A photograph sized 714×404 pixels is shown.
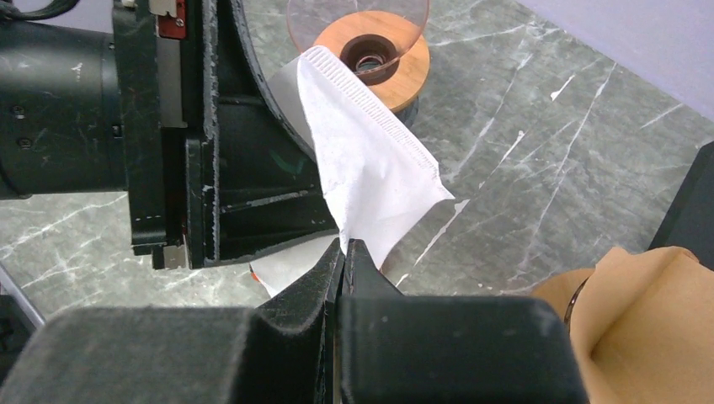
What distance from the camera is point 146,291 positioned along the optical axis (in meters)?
0.423

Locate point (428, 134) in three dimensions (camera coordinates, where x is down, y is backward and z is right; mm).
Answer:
(-82, -456, 82)

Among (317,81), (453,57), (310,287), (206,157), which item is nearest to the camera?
(310,287)

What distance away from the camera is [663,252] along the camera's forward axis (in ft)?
0.637

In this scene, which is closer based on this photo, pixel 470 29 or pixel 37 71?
pixel 37 71

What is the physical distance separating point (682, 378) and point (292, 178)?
222 mm

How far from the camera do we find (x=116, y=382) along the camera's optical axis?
29mm

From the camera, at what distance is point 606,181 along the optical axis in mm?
429

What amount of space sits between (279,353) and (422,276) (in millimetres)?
381

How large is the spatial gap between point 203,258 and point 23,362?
0.364ft

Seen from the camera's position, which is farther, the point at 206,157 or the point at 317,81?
the point at 317,81

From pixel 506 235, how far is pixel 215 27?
1.256 ft

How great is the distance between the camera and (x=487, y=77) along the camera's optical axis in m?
0.474

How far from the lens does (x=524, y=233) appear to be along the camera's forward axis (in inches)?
16.43

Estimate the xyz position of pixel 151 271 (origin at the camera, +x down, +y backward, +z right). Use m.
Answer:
(0.084, -0.429, -0.250)

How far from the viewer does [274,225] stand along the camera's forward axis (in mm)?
160

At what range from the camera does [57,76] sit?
0.111 m

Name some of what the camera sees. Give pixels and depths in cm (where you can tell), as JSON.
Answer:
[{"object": "white coffee filter", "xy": [370, 160], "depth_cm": 15.4}, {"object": "glass dripper", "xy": [370, 50]}]
